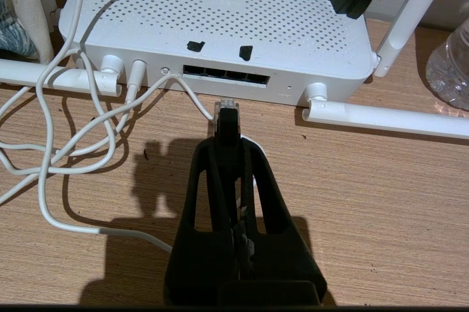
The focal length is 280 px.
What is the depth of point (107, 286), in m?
0.147
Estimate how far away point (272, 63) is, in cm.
16.5
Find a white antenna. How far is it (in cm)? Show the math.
Position in the image: (405, 17)
Endpoints: (389, 29), (407, 40)
Size in pixels = √((407 - 389)² + (40 - 29)²) = 21 px
Real size ≈ 1.3 cm
Distance = focal length × real size / size in pixels = 280 × 1.3 / 21 = 17.3 cm
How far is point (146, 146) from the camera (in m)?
0.182
